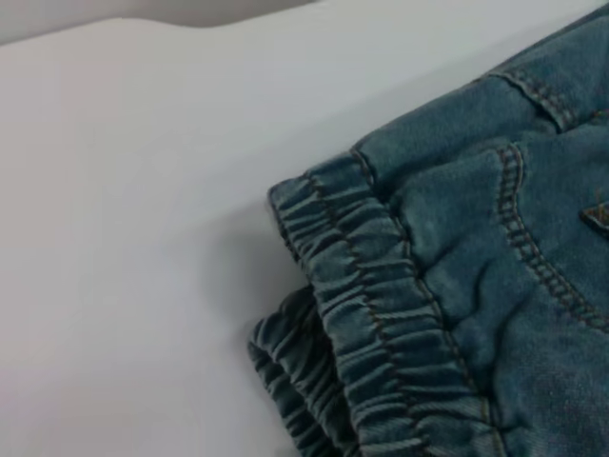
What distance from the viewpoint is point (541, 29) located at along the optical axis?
1.046ft

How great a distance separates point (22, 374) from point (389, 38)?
9.48 inches

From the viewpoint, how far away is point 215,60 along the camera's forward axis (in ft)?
1.01

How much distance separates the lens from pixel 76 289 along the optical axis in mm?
246

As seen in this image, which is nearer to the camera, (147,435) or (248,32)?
(147,435)

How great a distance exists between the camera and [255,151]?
0.28 metres

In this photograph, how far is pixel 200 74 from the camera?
0.995ft

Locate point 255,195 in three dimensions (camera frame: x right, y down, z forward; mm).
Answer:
(-20, -17, 270)

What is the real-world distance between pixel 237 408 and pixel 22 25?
223mm

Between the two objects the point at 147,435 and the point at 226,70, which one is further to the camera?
the point at 226,70

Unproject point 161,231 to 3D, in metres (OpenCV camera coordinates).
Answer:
(-0.061, 0.000, 0.260)

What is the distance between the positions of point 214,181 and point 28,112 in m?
0.10

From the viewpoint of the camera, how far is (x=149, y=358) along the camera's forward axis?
233 millimetres

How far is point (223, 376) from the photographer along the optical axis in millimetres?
232

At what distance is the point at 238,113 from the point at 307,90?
3.8 cm

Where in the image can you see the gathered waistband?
(381, 315)

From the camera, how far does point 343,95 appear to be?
11.70 inches
